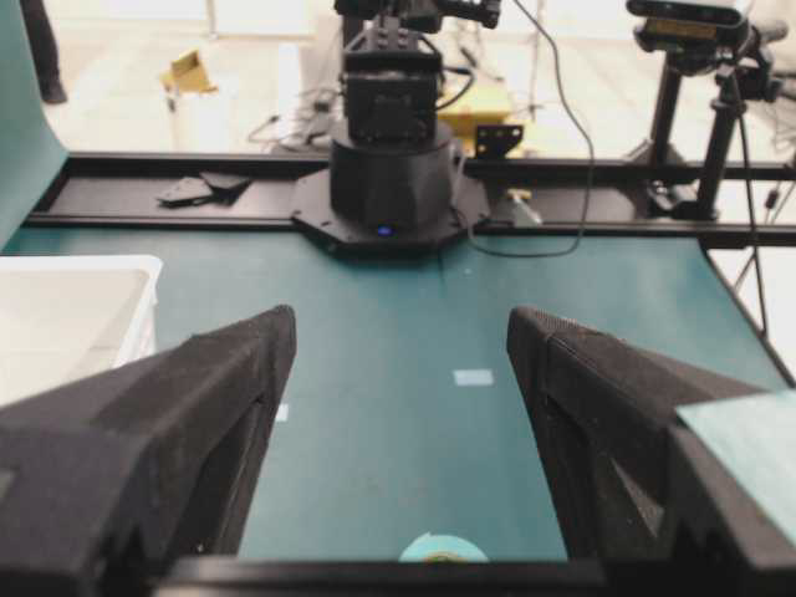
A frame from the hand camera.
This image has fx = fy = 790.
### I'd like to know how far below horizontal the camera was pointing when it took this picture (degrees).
32

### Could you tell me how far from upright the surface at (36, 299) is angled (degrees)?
7

